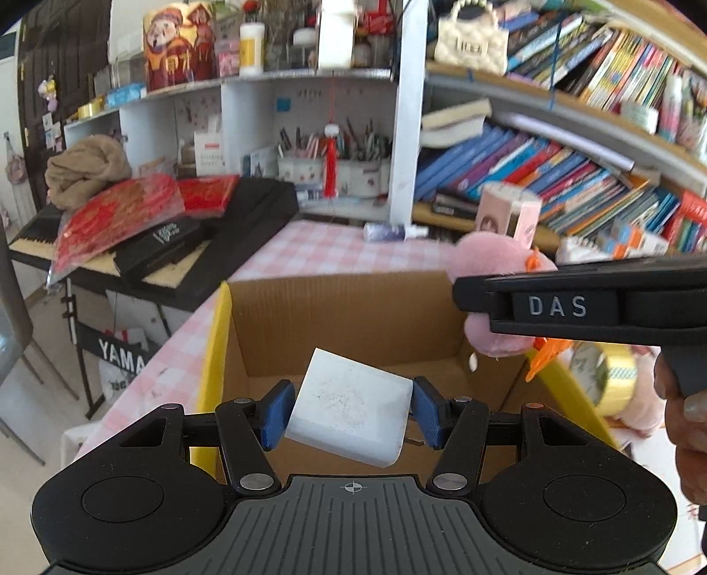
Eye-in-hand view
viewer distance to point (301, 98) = 0.755m
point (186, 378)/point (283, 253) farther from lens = point (283, 253)
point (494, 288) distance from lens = 0.102m
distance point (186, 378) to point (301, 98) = 0.775m
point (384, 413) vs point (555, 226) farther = point (555, 226)
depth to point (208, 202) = 0.555m
